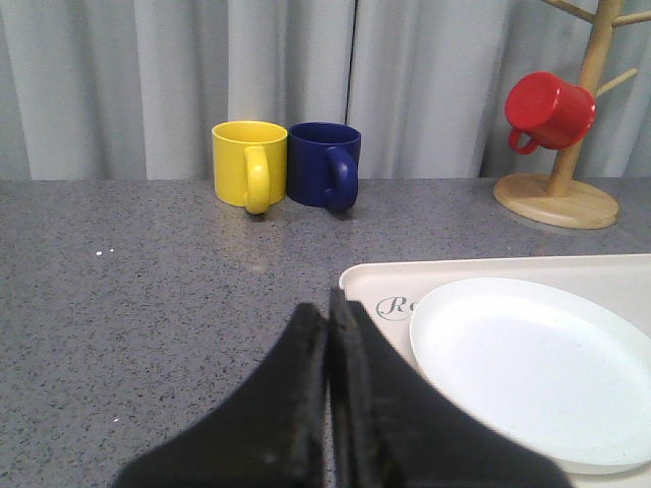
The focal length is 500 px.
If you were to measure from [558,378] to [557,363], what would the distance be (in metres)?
0.02

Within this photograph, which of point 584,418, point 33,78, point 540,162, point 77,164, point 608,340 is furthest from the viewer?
point 540,162

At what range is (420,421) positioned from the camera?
6.9 cm

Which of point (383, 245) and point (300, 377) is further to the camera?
point (383, 245)

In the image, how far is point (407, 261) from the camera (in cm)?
49.9

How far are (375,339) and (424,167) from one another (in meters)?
0.63

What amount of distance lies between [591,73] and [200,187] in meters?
0.48

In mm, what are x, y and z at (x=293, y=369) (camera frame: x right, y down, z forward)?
(-6, 26, 86)

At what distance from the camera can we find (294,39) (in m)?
0.62

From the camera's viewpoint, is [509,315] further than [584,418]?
Yes

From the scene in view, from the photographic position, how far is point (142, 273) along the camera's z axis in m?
0.45

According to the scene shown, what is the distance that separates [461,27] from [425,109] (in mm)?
106

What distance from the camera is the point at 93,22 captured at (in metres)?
0.59

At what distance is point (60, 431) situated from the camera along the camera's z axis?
0.30 m

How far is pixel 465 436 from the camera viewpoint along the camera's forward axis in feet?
0.21

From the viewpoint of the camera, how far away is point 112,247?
491mm

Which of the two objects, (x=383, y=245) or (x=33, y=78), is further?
(x=33, y=78)

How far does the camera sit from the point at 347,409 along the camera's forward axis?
3.59 inches

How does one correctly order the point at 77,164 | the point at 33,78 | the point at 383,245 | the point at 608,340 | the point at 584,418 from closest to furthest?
the point at 584,418 < the point at 608,340 < the point at 383,245 < the point at 33,78 < the point at 77,164

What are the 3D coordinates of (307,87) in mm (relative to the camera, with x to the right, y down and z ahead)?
(-24, -169, 632)

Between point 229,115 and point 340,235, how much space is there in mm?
221

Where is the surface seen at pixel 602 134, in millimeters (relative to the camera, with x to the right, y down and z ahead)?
(401, -126, 731)

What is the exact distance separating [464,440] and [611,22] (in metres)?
0.61
